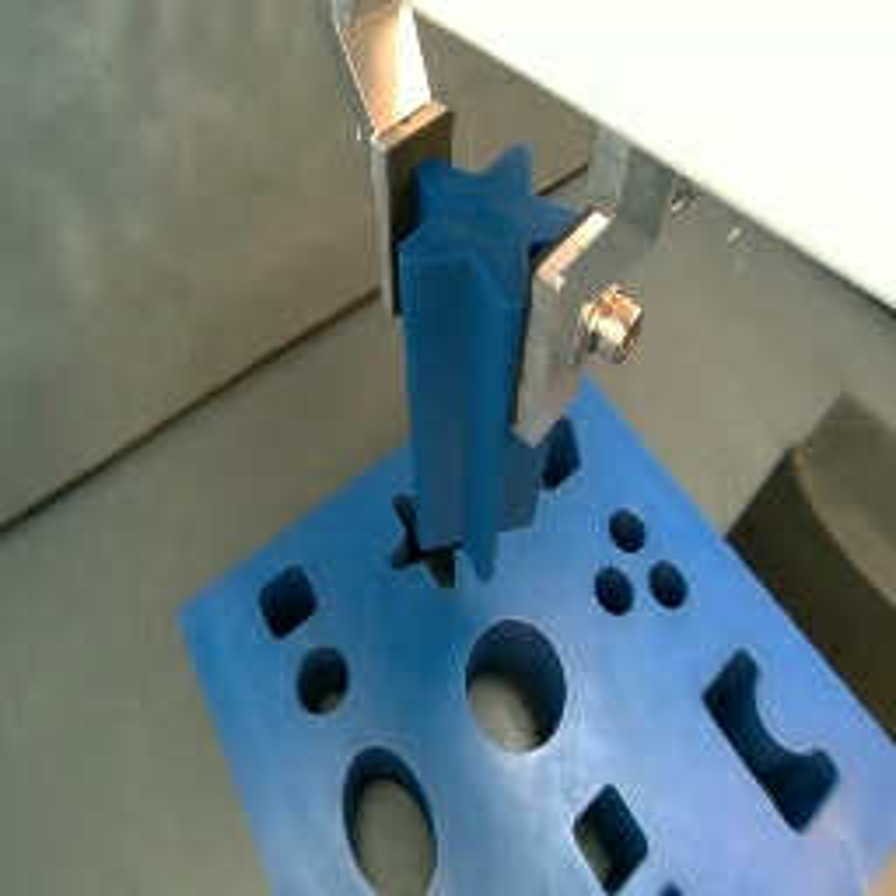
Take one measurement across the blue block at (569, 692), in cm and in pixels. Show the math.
True span ≈ 24.0 cm
Opposite edges: (246, 805), (785, 618)
Apparent span = √((785 - 246)² + (805 - 618)²) = 571 px
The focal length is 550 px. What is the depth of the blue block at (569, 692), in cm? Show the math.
Distance = focal length × true span / apparent span = 550 × 24.0 / 571 = 23.1 cm
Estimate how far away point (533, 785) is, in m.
0.216
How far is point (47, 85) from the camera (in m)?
0.296
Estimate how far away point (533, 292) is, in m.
0.111
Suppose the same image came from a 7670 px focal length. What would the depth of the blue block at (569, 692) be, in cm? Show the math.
Distance = focal length × true span / apparent span = 7670 × 24.0 / 571 = 322.4 cm
